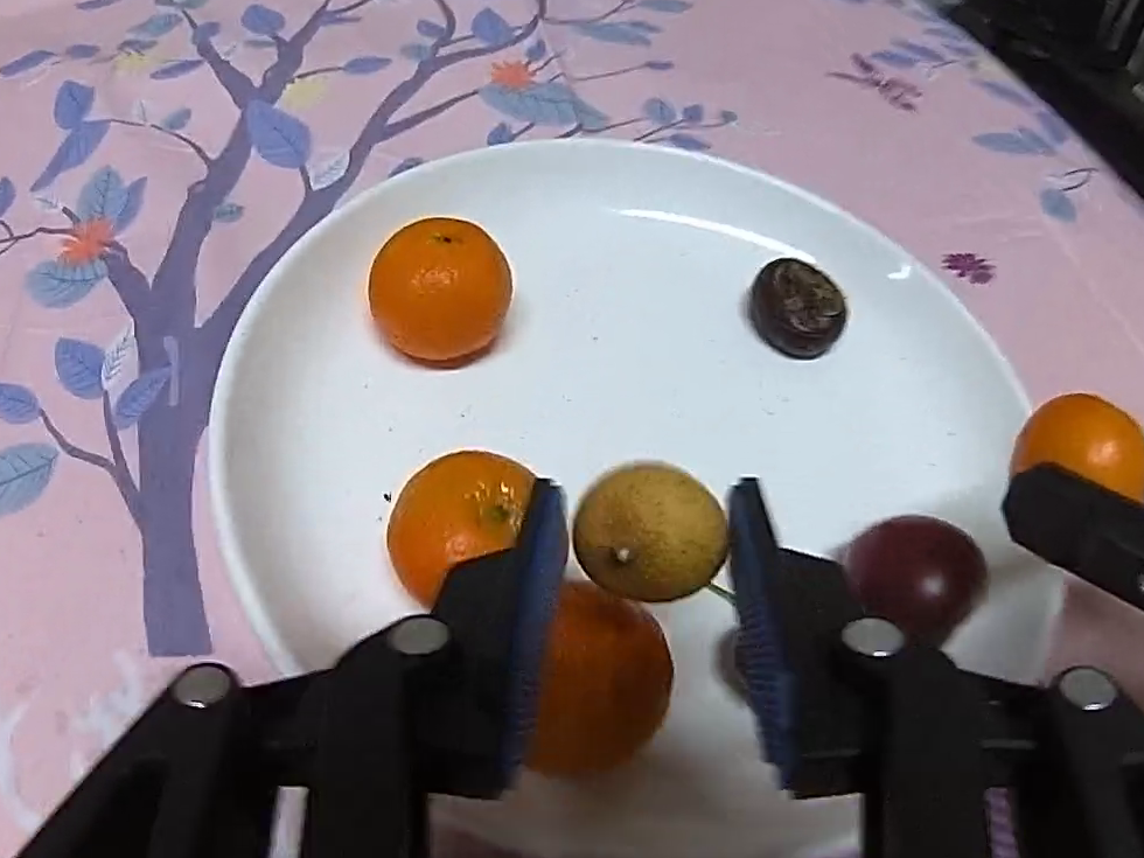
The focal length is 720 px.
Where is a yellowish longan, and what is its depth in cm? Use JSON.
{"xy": [650, 530], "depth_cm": 12.4}
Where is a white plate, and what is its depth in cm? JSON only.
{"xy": [654, 213], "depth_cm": 28.5}
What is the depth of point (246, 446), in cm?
16.2
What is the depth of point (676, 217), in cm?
28.6
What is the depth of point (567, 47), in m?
0.396
